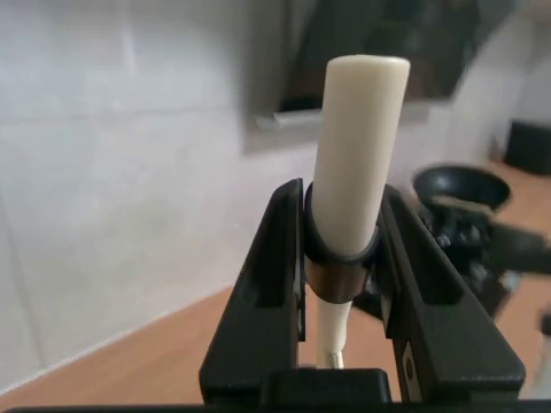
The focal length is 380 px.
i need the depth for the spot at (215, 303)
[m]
It's 0.820 m away.

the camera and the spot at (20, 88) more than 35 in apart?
No.

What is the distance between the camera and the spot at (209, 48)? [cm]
Somewhere near 71.2 cm.

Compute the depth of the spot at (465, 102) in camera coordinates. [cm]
Looks like 145.9 cm.

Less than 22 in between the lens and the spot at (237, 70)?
No.

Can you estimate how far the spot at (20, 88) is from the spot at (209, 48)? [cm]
My estimate is 31.7 cm.

